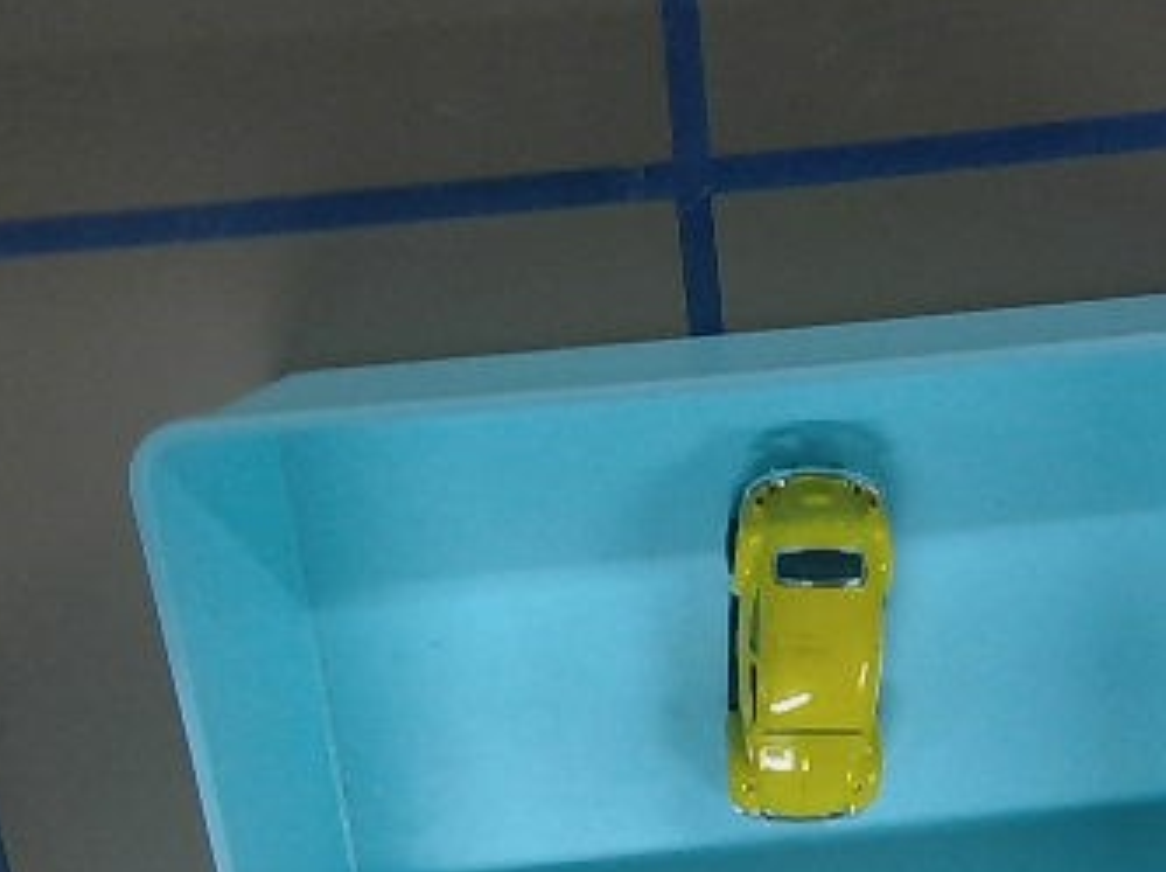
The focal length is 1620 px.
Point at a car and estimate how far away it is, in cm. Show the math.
Position in the image: (810, 534)
Edges: (810, 471), (810, 817)
Apparent size = 817 - 471 = 346 px
Actual size ≈ 10.5 cm
Depth = focal length * actual size / apparent size = 1620 * 10.5 / 346 = 49.2 cm
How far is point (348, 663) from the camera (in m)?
0.492
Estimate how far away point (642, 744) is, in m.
0.507
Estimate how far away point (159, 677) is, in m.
0.493
